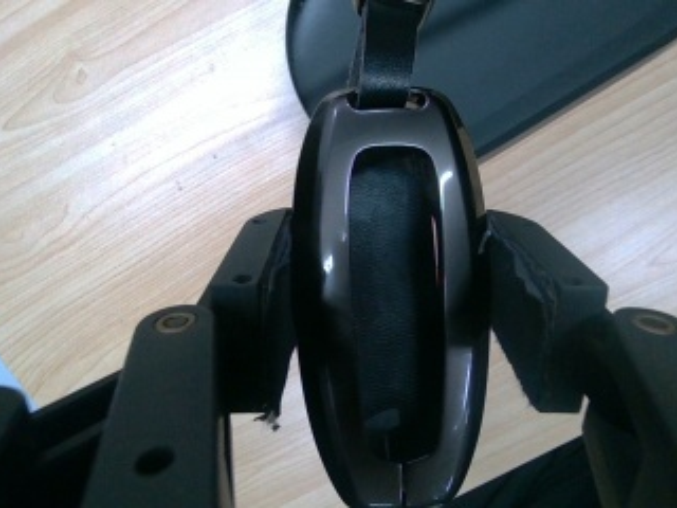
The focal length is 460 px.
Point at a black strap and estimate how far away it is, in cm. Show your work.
Location: (386, 47)
Opposite edges: (359, 49), (413, 58)
Apparent size = √((413 - 359)² + (58 - 49)²) = 55 px
Actual size ≈ 1.2 cm
Depth = focal length · actual size / apparent size = 460 · 1.2 / 55 = 10.0 cm
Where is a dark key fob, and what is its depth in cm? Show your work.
Location: (388, 267)
Opposite edges: (292, 301), (485, 295)
Apparent size = √((485 - 292)² + (301 - 295)²) = 193 px
Actual size ≈ 4.3 cm
Depth = focal length · actual size / apparent size = 460 · 4.3 / 193 = 10.2 cm
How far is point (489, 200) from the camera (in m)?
0.32
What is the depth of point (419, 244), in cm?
10.1
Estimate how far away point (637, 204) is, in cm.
31.9
